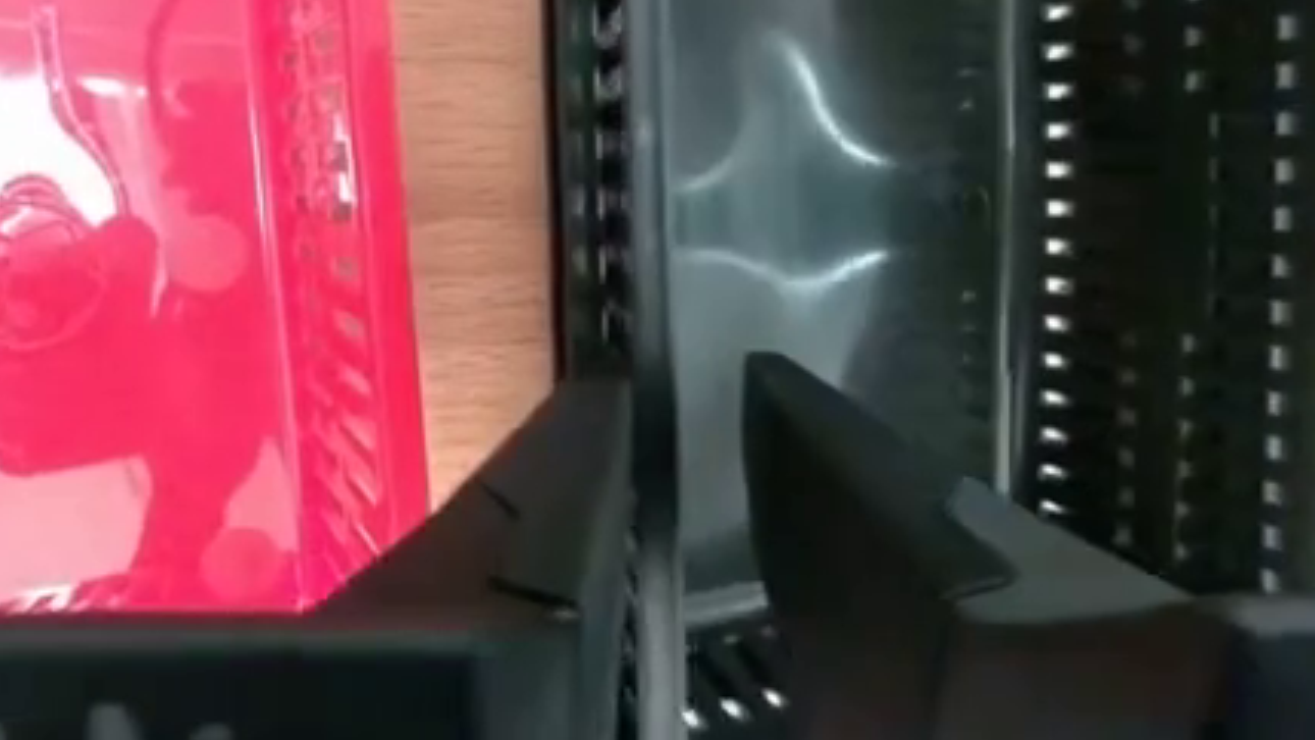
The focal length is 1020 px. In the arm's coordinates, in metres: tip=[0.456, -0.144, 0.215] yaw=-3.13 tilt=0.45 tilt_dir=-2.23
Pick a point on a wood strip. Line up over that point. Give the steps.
Wood strip: at (463, 154)
Going straight down, the gripper lands at: (578, 354)
Error right in the image ≈ -0.020 m
Error up in the image ≈ 0.034 m
Image right, in the arm's axes = (cos(yaw), sin(yaw)) = (cos(-3.13), sin(-3.13)) = (-1.000, -0.012)
Image up, in the arm's axes = (-sin(yaw), cos(yaw)) = (0.012, -1.000)
Move = error right · image right + error up · image up = -0.020 · (-1.000, -0.012) + 0.034 · (0.012, -1.000) = (0.020, -0.034) m
Target = tip + move = (0.456, -0.144) + (0.020, -0.034) = (0.476, -0.178) m
Length of the move = √(0.020² + (-0.034)²) = 0.039 m
Lined up before moving (within 0.02 m)? 0.039 ≥ 0.02, so no
